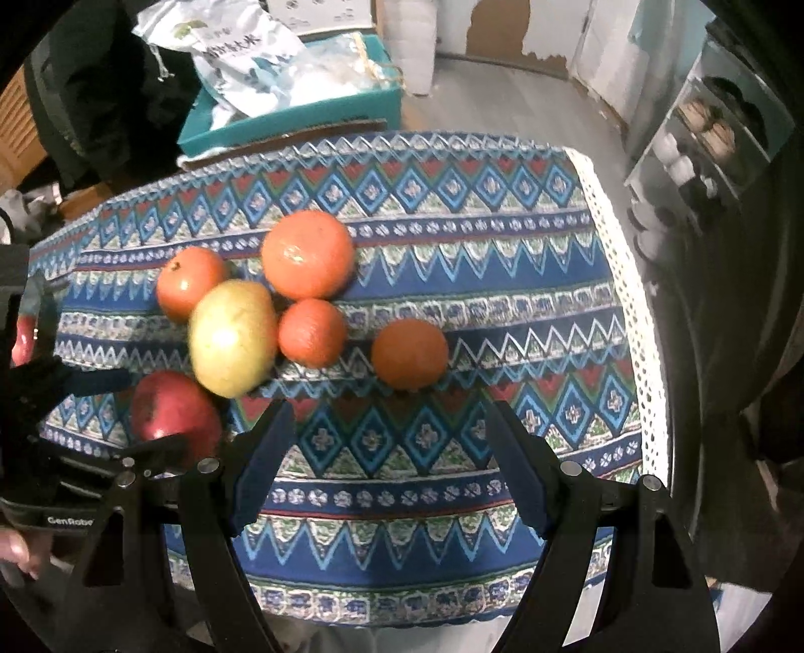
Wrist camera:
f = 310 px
To make the centring error on the yellow fruit near x=232, y=325 worse, should the camera be rotated right or left? Answer: right
A curtain drawn across the picture starting from the left side would cover which first, the smaller orange fruit near x=311, y=327 or the red apple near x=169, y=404? Answer: the red apple
Leave the rightmost of the two items and take the other. Which one gets taken, the smaller orange fruit near x=311, y=327 or the red apple? Answer: the red apple
